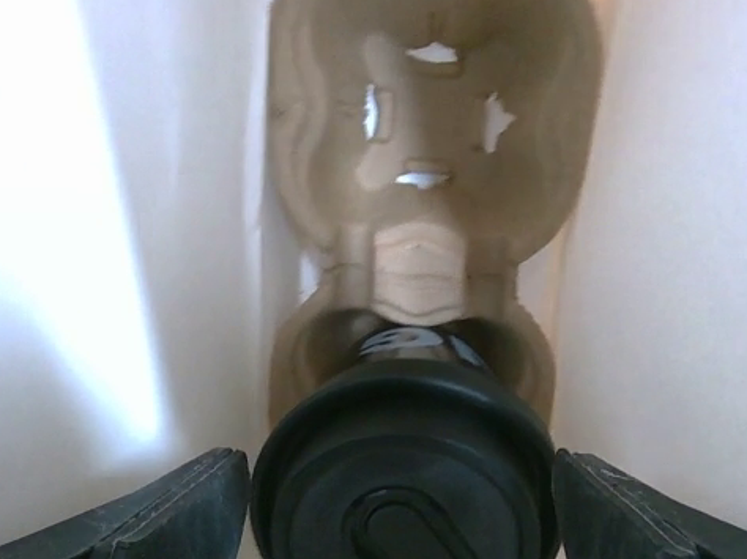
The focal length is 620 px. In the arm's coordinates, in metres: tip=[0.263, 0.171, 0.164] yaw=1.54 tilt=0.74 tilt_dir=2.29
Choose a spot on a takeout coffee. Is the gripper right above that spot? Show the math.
Takeout coffee: pixel (402, 529)
Where the gripper would land: (389, 439)
Offset right in the picture ≈ -0.009 m, after correcting for the viewing angle (in raw pixels, the point is right of the landing spot)
Offset up in the picture ≈ -0.010 m
Picture right, in the arm's axes = (cos(yaw), sin(yaw)) = (cos(1.54), sin(1.54)) = (0.031, 1.000)
Picture up, in the arm's axes = (-sin(yaw), cos(yaw)) = (-1.000, 0.031)
Move = offset right × picture right + offset up × picture up = -0.009 × (0.031, 1.000) + (-0.010) × (-1.000, 0.031) = (0.010, -0.009) m
New position = tip + move = (0.263, 0.171) + (0.010, -0.009) = (0.273, 0.162) m
Length of the move = √(0.010² + (-0.009)²) = 0.013 m
Lined up (within 0.02 m)? 0.013 < 0.02, so yes
